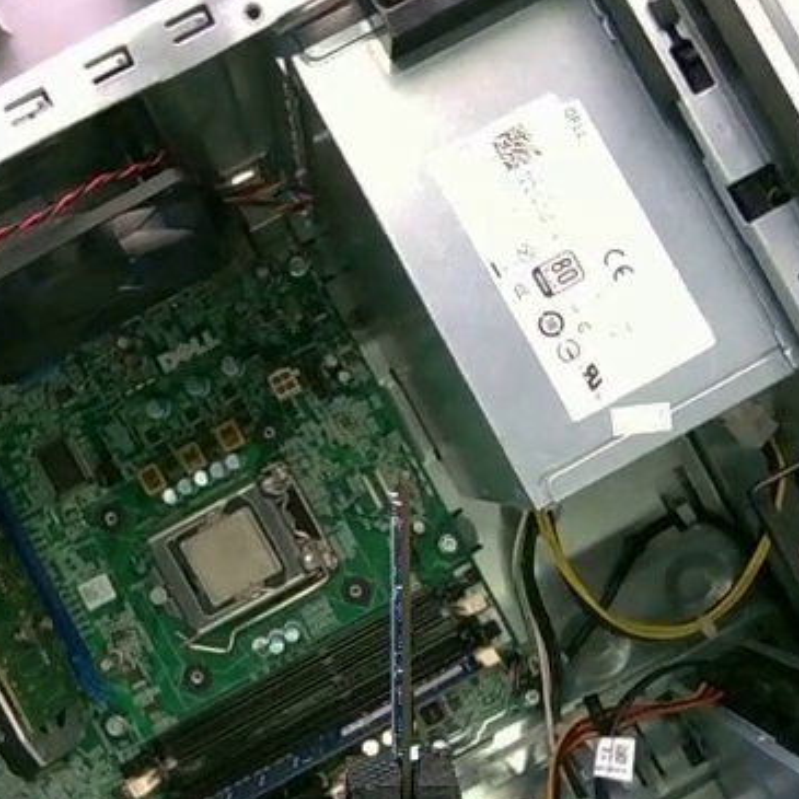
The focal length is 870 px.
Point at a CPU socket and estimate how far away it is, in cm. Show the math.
Location: (250, 552)
Edges: (169, 596), (312, 515)
Size in pixels = sqrt((312 - 169)^2 + (596 - 515)^2) = 164 px
True size: about 6.7 cm
Distance from the camera = focal length * true size / size in pixels = 870 * 6.7 / 164 = 35.5 cm
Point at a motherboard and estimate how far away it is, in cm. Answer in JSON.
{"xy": [103, 570], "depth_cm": 36.0}
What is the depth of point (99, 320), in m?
0.298
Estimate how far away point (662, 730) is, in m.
0.365
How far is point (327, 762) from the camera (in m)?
0.351
